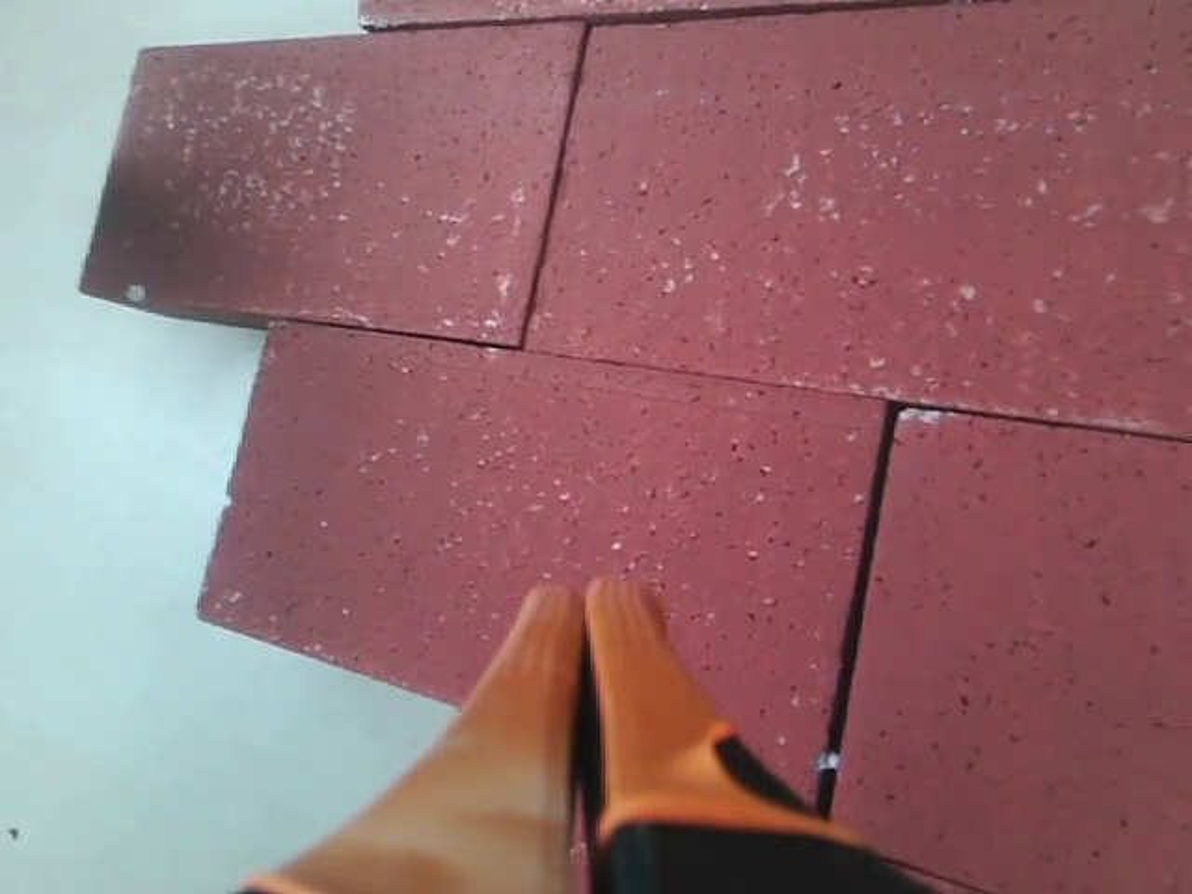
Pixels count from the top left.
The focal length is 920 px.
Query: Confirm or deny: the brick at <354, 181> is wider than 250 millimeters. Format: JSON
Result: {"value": false}
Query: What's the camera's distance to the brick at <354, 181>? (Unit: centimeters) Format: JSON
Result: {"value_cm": 36.6}
